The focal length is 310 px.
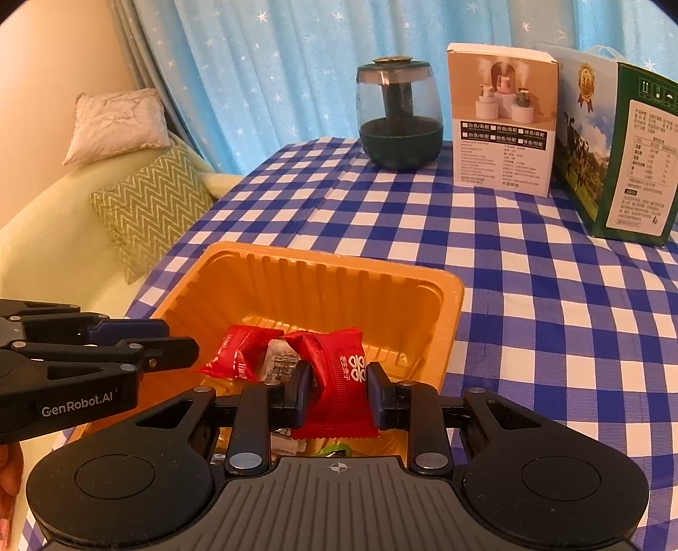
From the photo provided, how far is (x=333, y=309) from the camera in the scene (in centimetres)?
24.0

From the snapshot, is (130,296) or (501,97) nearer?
(501,97)

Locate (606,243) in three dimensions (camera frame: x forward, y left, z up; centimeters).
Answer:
(25.9, -30.2, 5.7)

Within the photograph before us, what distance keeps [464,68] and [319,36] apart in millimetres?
527

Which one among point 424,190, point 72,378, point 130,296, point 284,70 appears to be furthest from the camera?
point 130,296

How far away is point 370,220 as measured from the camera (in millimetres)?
355

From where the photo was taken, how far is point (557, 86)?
23.2cm

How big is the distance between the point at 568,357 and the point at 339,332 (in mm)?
184

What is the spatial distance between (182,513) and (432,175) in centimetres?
45.0

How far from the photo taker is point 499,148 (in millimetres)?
322

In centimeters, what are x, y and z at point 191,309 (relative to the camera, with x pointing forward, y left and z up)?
(24.2, 12.0, -1.3)

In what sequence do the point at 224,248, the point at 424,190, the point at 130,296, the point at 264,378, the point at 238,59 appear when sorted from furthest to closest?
the point at 130,296, the point at 238,59, the point at 424,190, the point at 224,248, the point at 264,378

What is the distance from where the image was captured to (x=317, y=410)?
12.6cm

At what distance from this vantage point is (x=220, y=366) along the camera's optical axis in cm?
22.0

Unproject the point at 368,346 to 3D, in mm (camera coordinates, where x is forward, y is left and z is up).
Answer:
(243, -24, -41)

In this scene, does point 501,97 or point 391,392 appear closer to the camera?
point 391,392

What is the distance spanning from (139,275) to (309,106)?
805mm

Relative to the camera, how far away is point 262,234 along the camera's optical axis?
1.230 feet

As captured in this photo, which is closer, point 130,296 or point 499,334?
point 499,334

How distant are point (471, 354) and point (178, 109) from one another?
53.62 inches

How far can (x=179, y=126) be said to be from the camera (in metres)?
1.076

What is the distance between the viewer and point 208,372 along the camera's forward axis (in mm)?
222

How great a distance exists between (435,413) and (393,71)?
423mm
